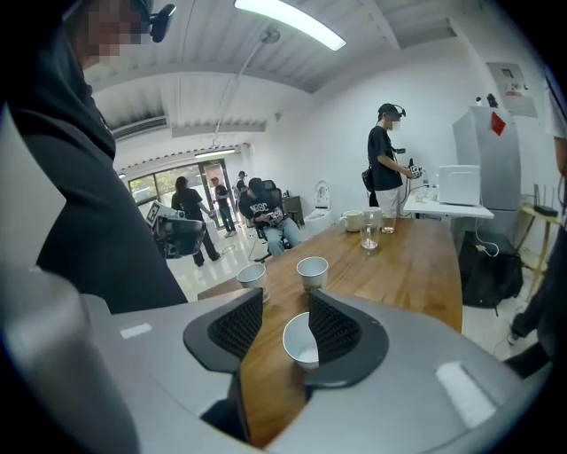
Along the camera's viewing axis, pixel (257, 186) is 151 cm out.
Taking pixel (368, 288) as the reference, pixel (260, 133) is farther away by 325 cm.
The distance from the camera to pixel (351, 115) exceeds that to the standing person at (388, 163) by 65 cm.
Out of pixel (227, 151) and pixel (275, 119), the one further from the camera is pixel (227, 151).
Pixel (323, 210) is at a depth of 242 cm.
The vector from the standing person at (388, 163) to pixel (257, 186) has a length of 136 cm.
